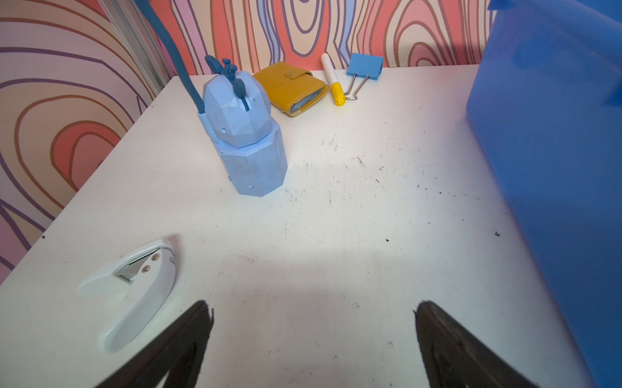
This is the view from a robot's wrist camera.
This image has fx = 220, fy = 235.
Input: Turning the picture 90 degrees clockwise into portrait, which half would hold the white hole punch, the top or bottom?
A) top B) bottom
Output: A) top
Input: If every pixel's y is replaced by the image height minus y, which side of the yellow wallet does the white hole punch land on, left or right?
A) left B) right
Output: A) left
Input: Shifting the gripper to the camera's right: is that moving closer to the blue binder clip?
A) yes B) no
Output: A) yes
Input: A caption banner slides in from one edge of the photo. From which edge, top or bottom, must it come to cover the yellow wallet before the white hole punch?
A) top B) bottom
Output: A) top
